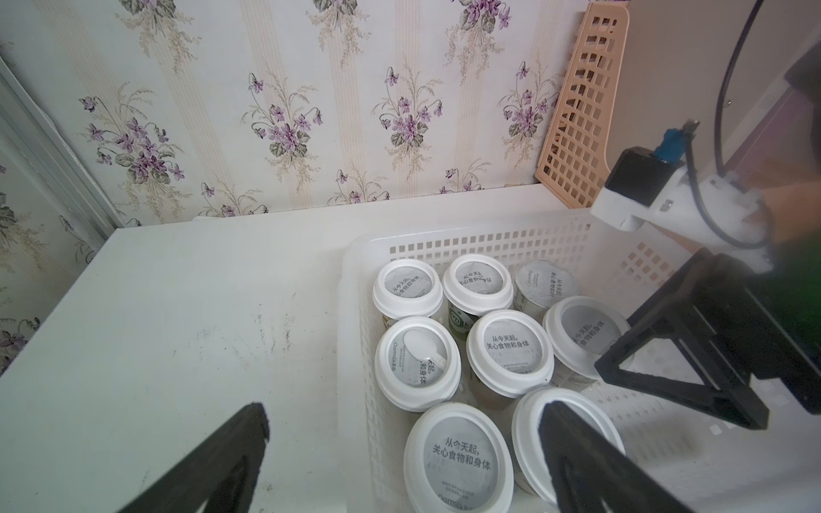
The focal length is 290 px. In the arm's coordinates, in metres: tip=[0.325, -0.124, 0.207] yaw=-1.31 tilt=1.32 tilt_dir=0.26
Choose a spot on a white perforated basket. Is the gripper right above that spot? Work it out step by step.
White perforated basket: pixel (725, 467)
Going straight down, the gripper lands at: (402, 505)
Offset right in the image ≈ 0.282 m
Offset up in the image ≈ 0.036 m
Image right, in the arm's axes = (cos(yaw), sin(yaw)) = (cos(-1.31), sin(-1.31)) = (0.258, -0.966)
Image up, in the arm's axes = (-sin(yaw), cos(yaw)) = (0.966, 0.258)
Move = offset right × image right + offset up × image up = 0.282 × (0.258, -0.966) + 0.036 × (0.966, 0.258) = (0.108, -0.263) m
Goal = tip + move = (0.325, -0.124) + (0.108, -0.263) = (0.433, -0.387) m
Distance to move = √(0.108² + (-0.263)²) = 0.284 m
Lined up (within 0.02 m)? 0.284 ≥ 0.02, so no
